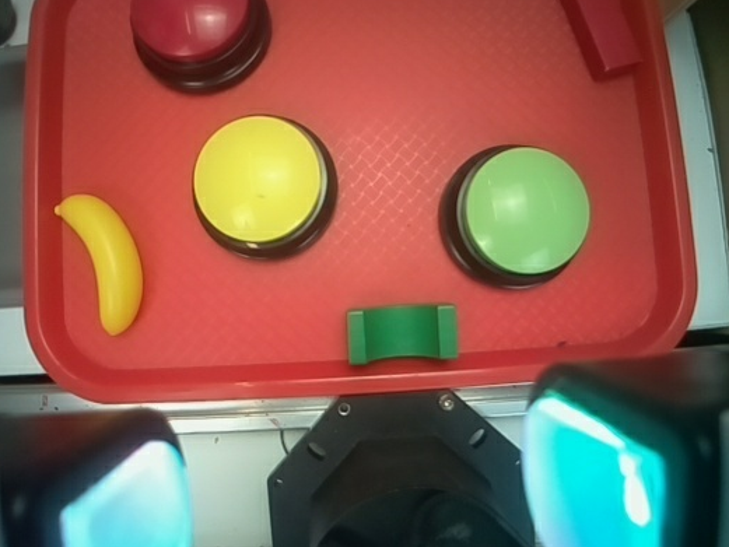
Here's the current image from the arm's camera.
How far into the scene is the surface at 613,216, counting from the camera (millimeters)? Estimated at 297 mm.
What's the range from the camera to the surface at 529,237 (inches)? Around 10.2 in.
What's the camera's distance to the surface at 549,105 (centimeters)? It's roughly 29.9 cm from the lens.
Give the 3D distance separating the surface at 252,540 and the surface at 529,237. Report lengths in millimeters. Around 252 mm.
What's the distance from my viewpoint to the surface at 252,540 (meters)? 0.285 m, roughly.
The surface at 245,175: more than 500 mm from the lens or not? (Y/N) N
